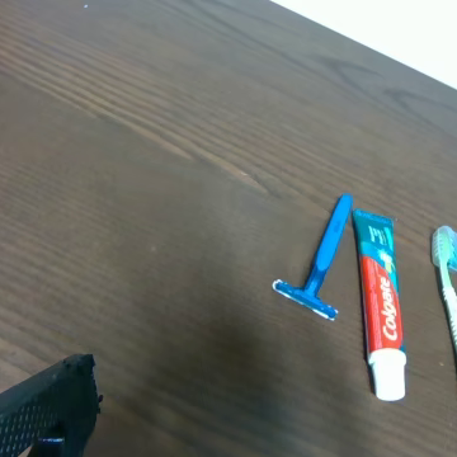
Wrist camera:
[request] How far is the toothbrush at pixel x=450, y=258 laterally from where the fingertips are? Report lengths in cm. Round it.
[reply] Right: 13cm.
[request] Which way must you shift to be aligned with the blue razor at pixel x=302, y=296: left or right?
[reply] Right.
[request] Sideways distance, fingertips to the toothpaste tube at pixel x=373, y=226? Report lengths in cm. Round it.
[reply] Right: 7cm.
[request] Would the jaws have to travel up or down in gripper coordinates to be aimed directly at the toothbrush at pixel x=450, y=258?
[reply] Down.
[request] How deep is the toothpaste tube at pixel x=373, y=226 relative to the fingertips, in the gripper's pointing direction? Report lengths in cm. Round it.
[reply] About 21cm.
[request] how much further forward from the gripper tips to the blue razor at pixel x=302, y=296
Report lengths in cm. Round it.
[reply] About 15cm.
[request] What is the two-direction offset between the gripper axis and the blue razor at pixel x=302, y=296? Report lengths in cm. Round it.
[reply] Right: 1cm, down: 8cm.
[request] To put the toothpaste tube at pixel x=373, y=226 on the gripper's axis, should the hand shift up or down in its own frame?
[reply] Down.
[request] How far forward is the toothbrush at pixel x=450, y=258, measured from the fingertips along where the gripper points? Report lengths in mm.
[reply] About 210mm.
